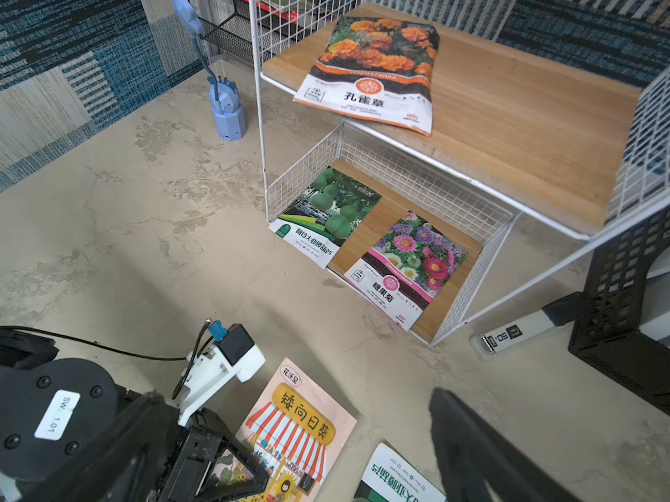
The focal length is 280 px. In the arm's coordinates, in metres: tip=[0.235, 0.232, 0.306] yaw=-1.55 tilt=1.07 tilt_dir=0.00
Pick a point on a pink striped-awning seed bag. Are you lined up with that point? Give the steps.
Pink striped-awning seed bag: pixel (290, 429)
Spot straight below the gripper: (289, 444)
Gap right in the picture ≈ 0.001 m
Gap up in the picture ≈ 0.013 m
Picture right, in the arm's axes = (cos(yaw), sin(yaw)) = (cos(-1.55), sin(-1.55)) = (0.021, -1.000)
Picture up, in the arm's axes = (-sin(yaw), cos(yaw)) = (1.000, 0.021)
Move = gap right * picture right + gap up * picture up = 0.001 * (0.021, -1.000) + 0.013 * (1.000, 0.021) = (0.013, -0.001) m
Goal = tip + move = (0.235, 0.232) + (0.013, -0.001) = (0.248, 0.231) m
Length of the move = sqrt(0.013^2 + (-0.001)^2) = 0.013 m
Lined up (within 0.02 m)? 0.013 < 0.02, so yes
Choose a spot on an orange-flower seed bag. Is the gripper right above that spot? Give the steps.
Orange-flower seed bag: pixel (374, 69)
Spot straight below the gripper: (289, 444)
Gap right in the picture ≈ 0.071 m
Gap up in the picture ≈ 0.269 m
Picture right, in the arm's axes = (cos(yaw), sin(yaw)) = (cos(-1.55), sin(-1.55)) = (0.021, -1.000)
Picture up, in the arm's axes = (-sin(yaw), cos(yaw)) = (1.000, 0.021)
Move = gap right * picture right + gap up * picture up = 0.071 * (0.021, -1.000) + 0.269 * (1.000, 0.021) = (0.270, -0.065) m
Goal = tip + move = (0.235, 0.232) + (0.270, -0.065) = (0.505, 0.167) m
Length of the move = sqrt(0.270^2 + (-0.065)^2) = 0.278 m
Lined up (within 0.02 m)? 0.278 >= 0.02, so no
